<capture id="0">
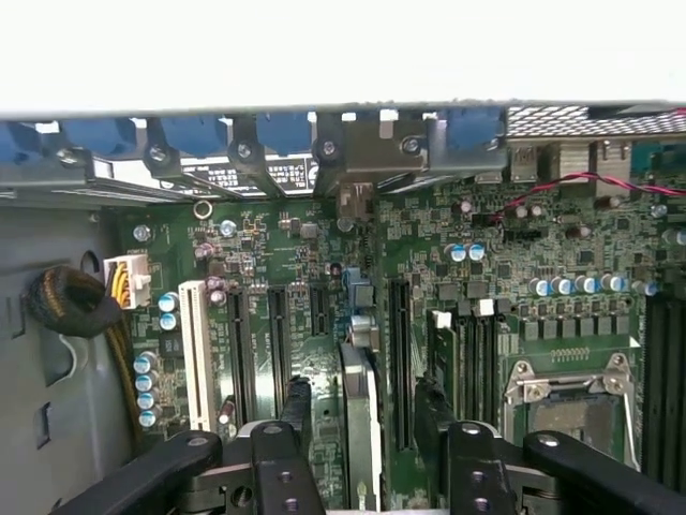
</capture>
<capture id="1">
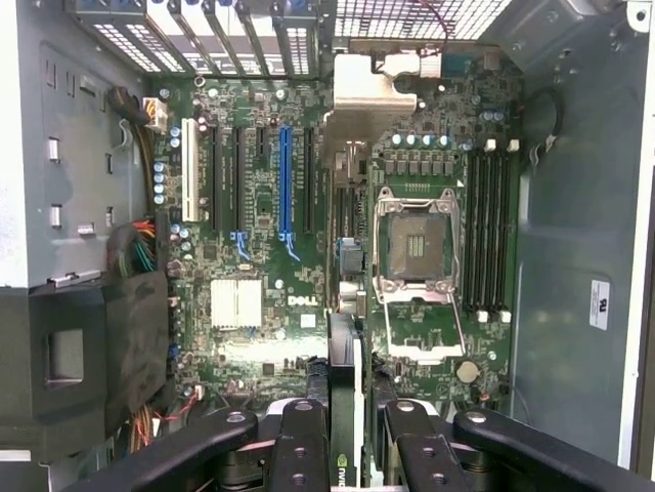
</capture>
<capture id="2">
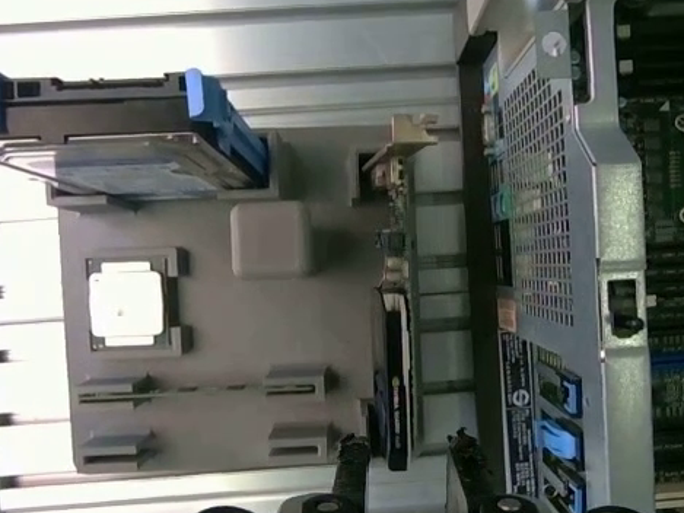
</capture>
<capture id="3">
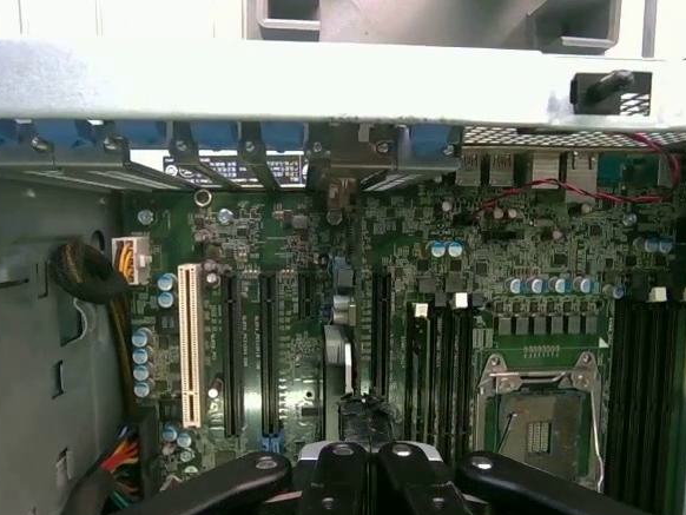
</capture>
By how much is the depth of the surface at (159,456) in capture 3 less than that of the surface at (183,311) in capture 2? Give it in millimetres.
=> 112 millimeters
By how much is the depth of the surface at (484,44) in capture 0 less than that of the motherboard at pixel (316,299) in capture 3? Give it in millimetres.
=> 190 millimeters
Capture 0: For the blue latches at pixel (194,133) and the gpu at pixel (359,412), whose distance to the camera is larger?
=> the gpu
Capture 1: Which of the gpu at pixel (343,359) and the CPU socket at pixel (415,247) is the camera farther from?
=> the CPU socket
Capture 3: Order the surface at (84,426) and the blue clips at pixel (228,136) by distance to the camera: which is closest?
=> the blue clips at pixel (228,136)
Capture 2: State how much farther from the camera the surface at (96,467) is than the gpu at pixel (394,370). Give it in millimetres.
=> approximately 59 millimeters
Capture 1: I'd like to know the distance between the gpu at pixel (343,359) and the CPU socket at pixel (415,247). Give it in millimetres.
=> approximately 235 millimeters
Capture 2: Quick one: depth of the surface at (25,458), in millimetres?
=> approximately 368 millimeters
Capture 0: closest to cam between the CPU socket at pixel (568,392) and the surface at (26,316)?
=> the surface at (26,316)
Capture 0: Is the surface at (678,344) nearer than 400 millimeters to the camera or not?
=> yes
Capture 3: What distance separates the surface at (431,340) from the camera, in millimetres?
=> approximately 257 millimeters
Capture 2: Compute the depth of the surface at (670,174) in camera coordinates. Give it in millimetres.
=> approximately 332 millimeters
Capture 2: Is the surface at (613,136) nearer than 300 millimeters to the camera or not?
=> yes
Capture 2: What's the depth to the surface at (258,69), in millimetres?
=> approximately 366 millimeters
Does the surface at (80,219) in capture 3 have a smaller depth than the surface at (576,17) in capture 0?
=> no
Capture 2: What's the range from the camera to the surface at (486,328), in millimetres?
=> approximately 339 millimeters
